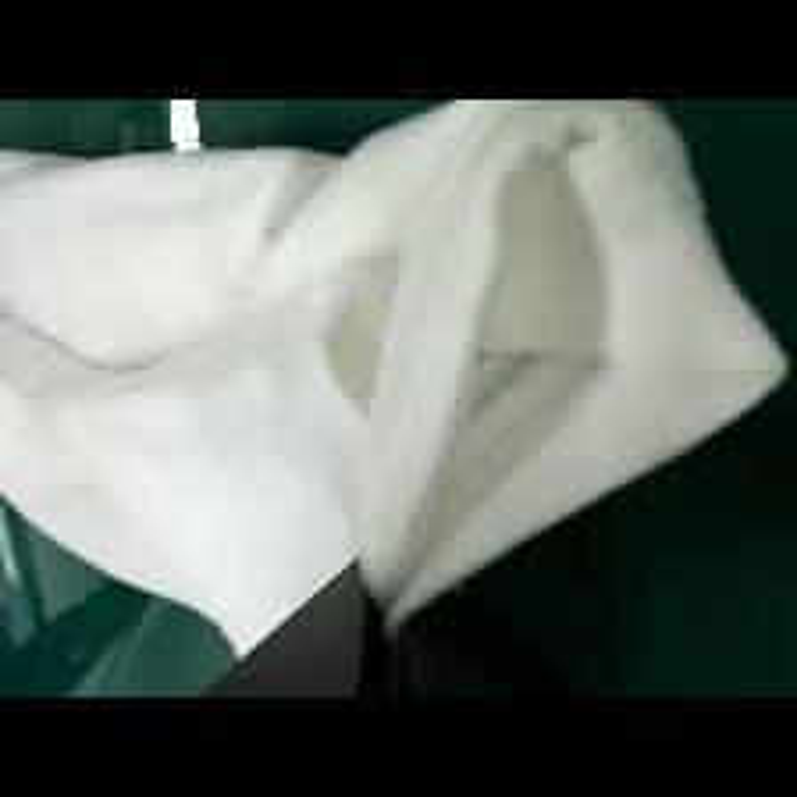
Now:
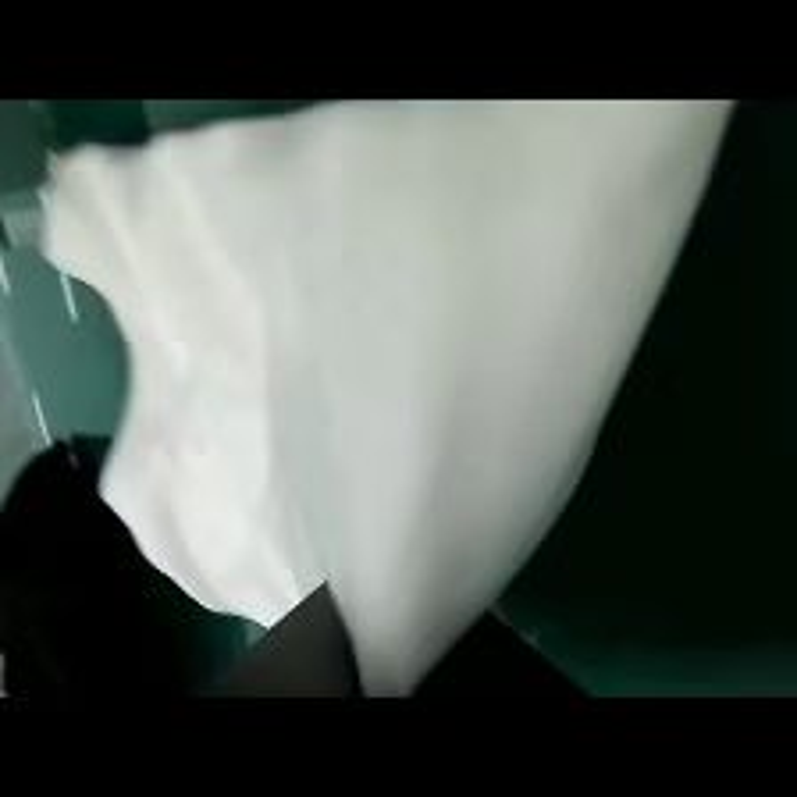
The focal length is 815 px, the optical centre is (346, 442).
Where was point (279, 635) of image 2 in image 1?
on the gripper
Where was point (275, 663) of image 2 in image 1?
on the gripper
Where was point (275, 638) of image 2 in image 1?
on the gripper
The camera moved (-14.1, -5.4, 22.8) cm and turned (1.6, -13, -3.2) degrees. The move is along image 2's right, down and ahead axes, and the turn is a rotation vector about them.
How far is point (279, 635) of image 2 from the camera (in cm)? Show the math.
Same point in image 1: it moves with the camera, so can't triangulate
Estimated depth ≈ 12.6 cm
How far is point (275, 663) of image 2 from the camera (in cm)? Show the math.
Same point in image 1: it moves with the camera, so can't triangulate
Estimated depth ≈ 11.6 cm
